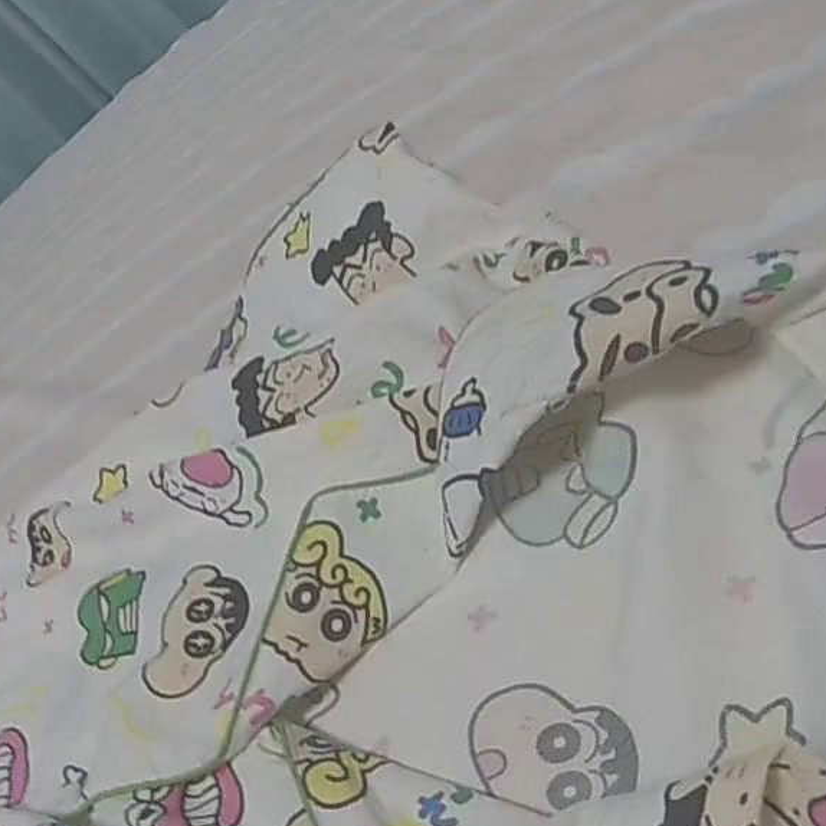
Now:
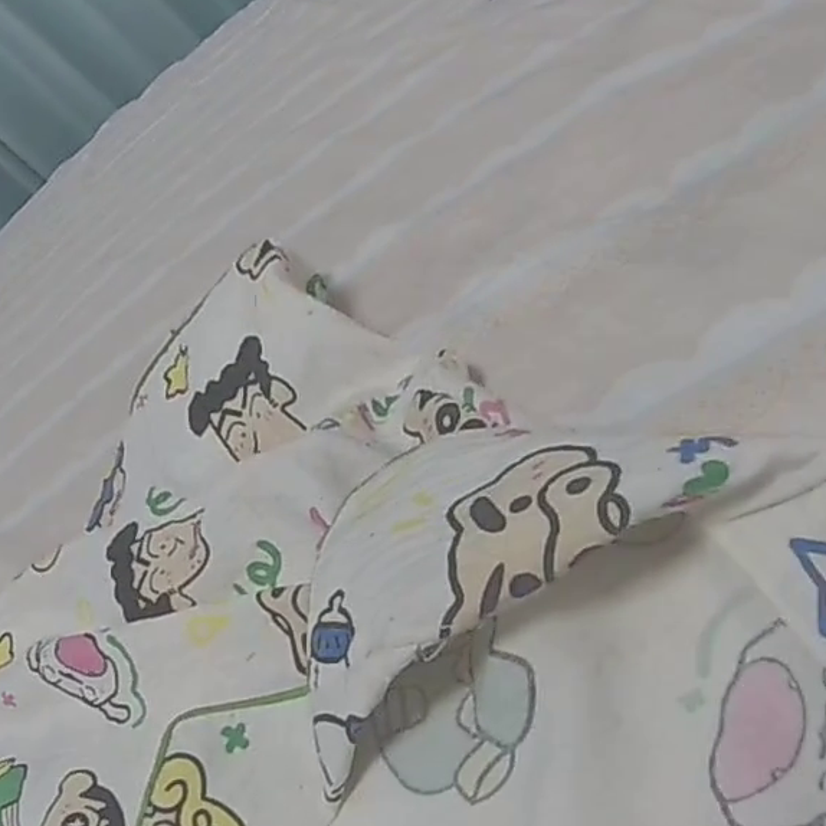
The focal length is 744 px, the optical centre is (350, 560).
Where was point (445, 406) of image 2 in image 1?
[553, 252]
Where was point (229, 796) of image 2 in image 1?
[363, 555]
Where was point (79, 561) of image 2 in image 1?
[199, 396]
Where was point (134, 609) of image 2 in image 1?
[258, 428]
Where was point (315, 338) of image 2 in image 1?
[434, 202]
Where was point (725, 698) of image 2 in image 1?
[787, 461]
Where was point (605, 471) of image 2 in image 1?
[698, 272]
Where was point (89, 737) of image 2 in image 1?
[211, 539]
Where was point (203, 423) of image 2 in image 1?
[325, 275]
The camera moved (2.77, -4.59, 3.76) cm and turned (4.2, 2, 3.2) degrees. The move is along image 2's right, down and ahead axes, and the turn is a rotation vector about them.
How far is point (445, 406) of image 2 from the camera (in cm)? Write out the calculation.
In image 1: (553, 252)
Lens distortion: too large to triangulate
Depth ≈ 20.4 cm
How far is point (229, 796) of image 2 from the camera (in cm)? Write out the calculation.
In image 1: (363, 555)
Lens distortion: small
With the camera's turn undone = (363, 555) rotated by (-4.2, -2, -3.2) degrees = (338, 610)
Shift in y = 610 - 796 = -186 px
Pixels from centre = 610 - 560 = 50 px
Depth = (focal length × move down - pixels from centre × move ahead) / shift = (744 × (-4.59) - 50 × 3.76) / (-186) = (-3414.96 - 188) / (-186) = -3602.96 / (-186) = 19.4 cm
